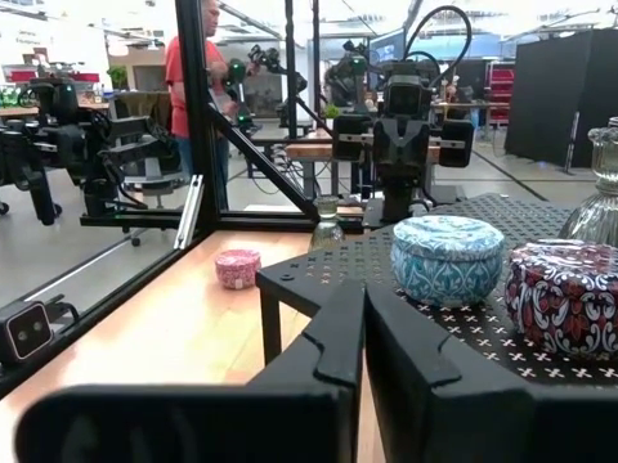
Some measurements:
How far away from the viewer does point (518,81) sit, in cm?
About 487.2cm.
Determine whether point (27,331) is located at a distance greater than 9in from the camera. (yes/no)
yes
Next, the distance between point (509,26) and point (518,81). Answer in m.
Straight line: 0.671m.
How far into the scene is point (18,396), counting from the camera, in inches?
It's about 15.0in away.
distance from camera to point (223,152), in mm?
Approximately 807mm.
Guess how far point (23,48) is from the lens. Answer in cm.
398.1cm, roughly.
